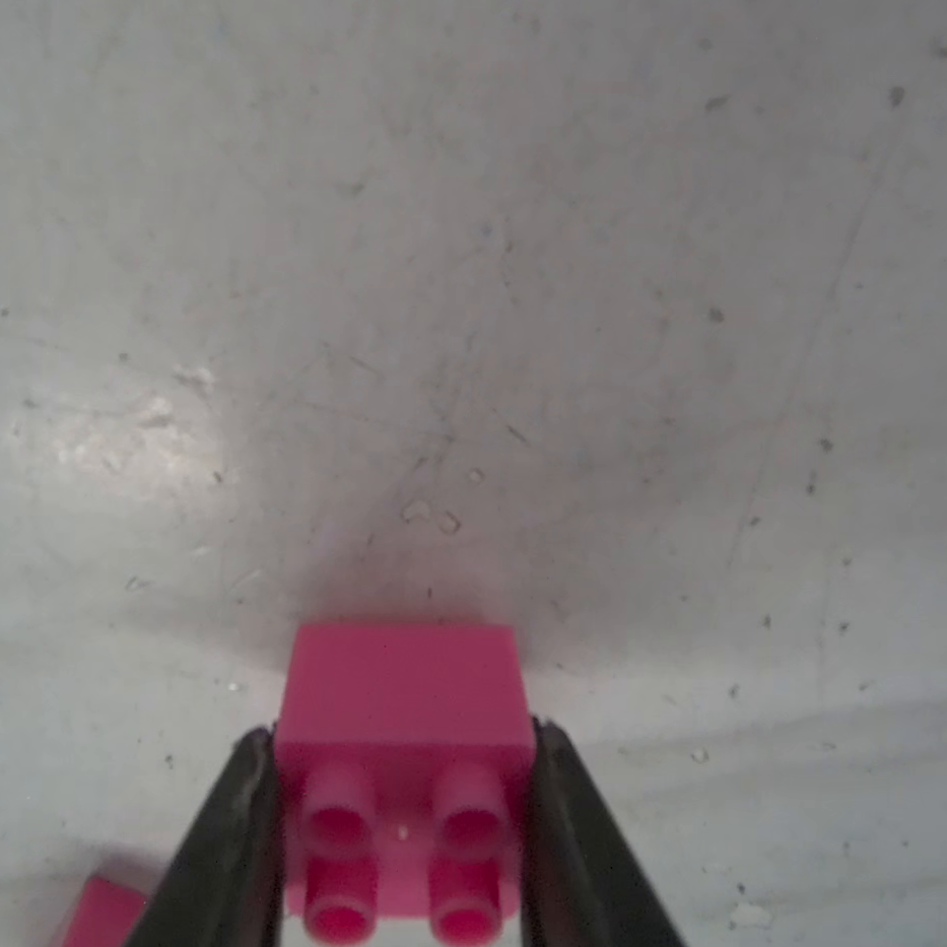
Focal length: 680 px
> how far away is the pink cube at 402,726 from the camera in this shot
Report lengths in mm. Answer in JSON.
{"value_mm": 83}
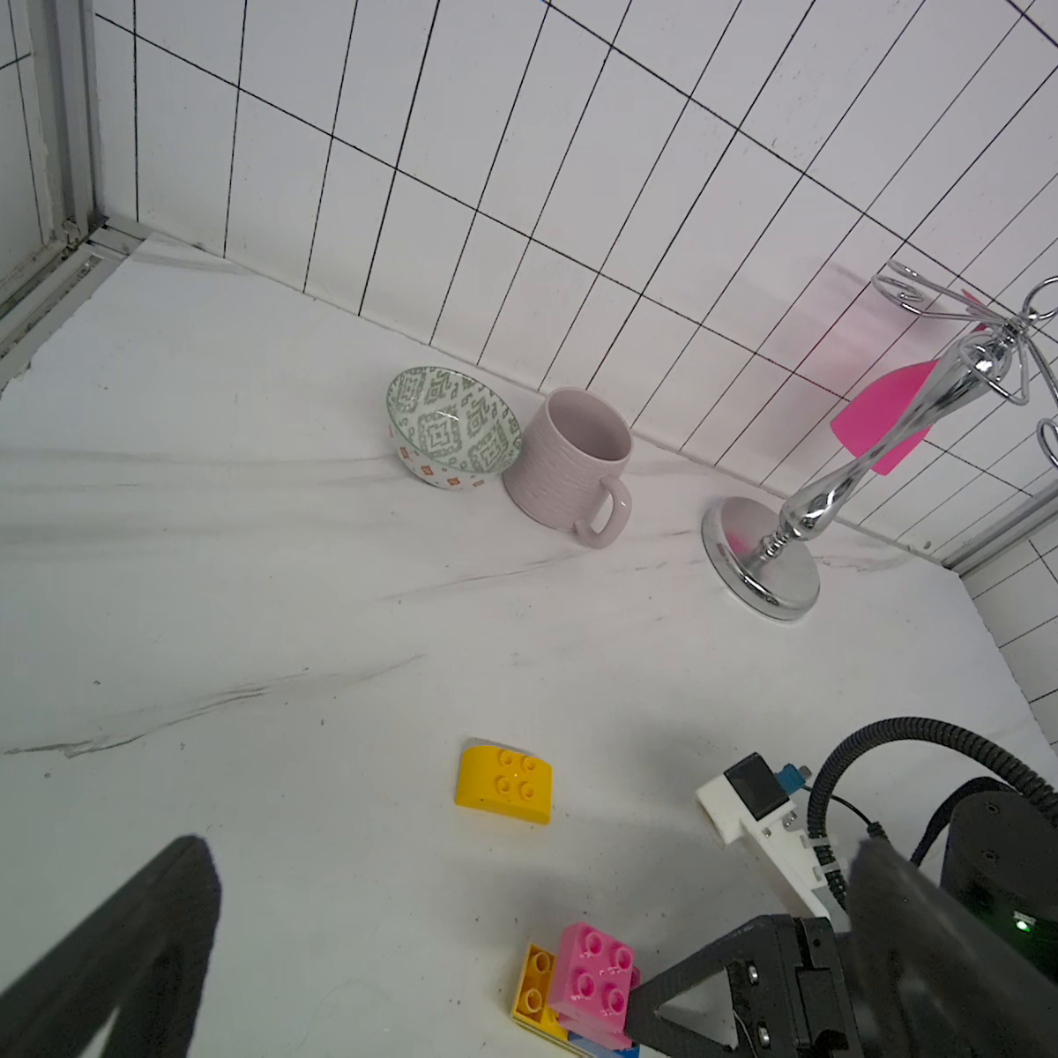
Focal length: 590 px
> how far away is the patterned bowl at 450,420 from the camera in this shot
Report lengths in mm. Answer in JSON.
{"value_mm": 524}
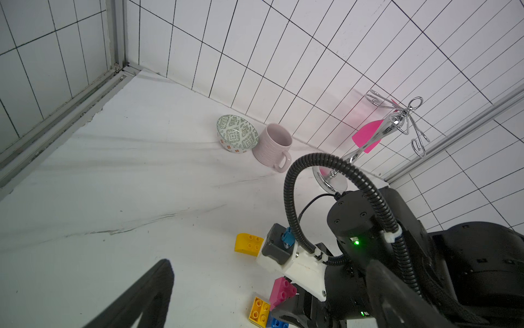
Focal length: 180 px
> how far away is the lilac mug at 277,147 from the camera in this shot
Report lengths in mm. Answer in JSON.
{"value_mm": 498}
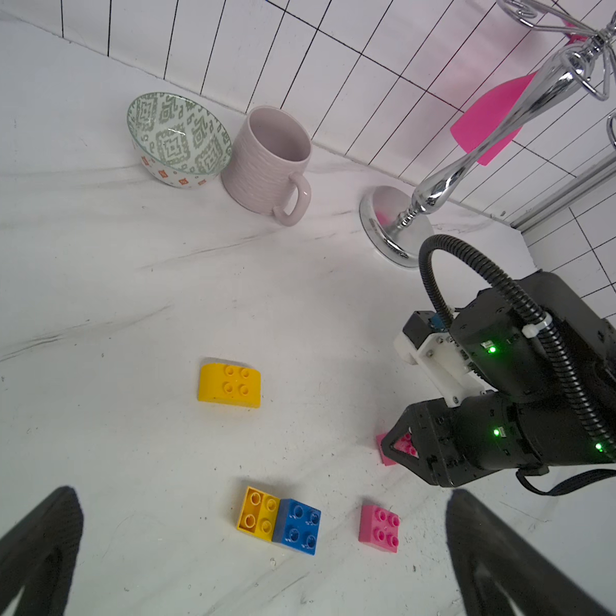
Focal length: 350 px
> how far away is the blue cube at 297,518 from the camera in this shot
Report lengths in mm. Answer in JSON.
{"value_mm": 282}
